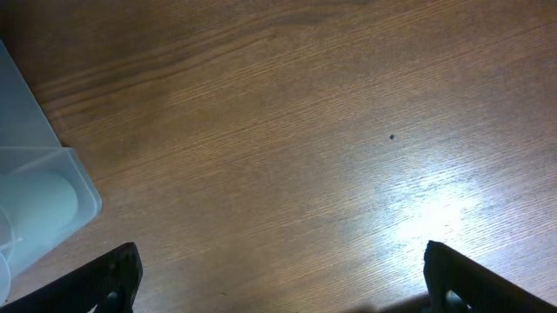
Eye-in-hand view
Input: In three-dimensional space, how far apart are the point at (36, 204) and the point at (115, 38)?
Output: approximately 165 mm
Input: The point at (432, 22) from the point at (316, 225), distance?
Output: approximately 232 mm
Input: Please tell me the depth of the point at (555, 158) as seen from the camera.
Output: approximately 290 mm
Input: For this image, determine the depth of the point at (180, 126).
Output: approximately 278 mm
